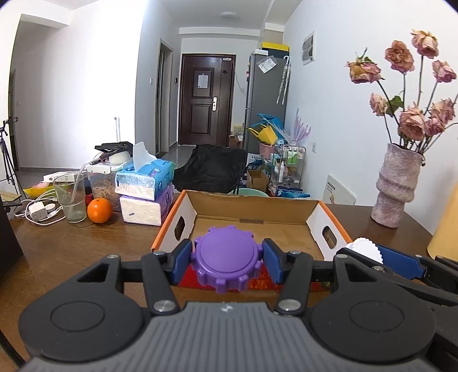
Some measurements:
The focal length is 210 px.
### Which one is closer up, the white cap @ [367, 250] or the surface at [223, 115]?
white cap @ [367, 250]

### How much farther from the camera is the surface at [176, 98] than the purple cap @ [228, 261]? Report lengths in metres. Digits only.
3.95

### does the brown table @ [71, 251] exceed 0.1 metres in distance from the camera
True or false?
True

